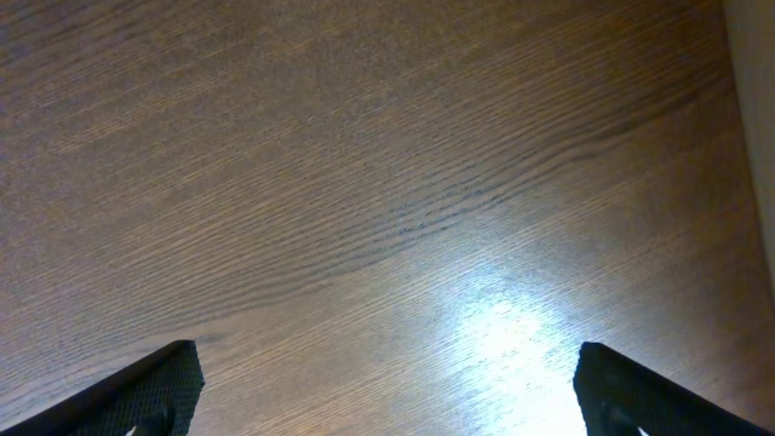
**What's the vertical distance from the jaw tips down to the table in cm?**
15.1 cm

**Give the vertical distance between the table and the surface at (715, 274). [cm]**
0.0 cm

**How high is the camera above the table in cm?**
23.4 cm

